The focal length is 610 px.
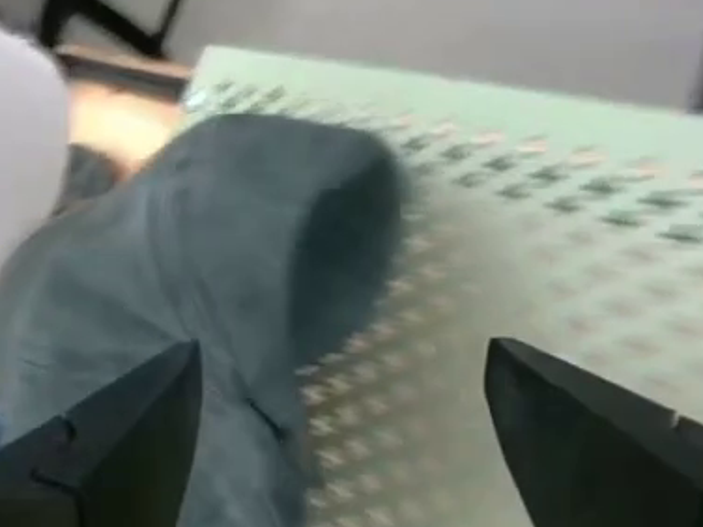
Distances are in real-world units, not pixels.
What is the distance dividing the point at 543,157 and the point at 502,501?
0.349ft

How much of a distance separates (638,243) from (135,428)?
0.507ft

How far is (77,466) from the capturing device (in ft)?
0.20

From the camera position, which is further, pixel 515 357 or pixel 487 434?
pixel 487 434

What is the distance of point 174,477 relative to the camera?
8.6cm

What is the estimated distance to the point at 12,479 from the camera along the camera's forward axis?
56 mm

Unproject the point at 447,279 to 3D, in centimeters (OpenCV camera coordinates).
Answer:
(3.1, 0.5, 20.5)

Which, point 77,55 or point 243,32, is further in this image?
point 243,32

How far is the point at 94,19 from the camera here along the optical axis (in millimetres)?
647

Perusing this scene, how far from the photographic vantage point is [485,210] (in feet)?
0.67

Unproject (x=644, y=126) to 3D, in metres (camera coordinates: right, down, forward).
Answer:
(0.086, -0.041, 0.190)

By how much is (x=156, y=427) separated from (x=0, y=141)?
0.815 feet

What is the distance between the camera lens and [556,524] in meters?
0.09

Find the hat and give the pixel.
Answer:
(197, 275)

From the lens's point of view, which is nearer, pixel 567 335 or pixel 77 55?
pixel 567 335

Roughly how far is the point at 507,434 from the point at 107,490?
0.06 meters

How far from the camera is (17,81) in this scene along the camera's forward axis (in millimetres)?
281

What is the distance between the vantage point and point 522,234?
0.20 m
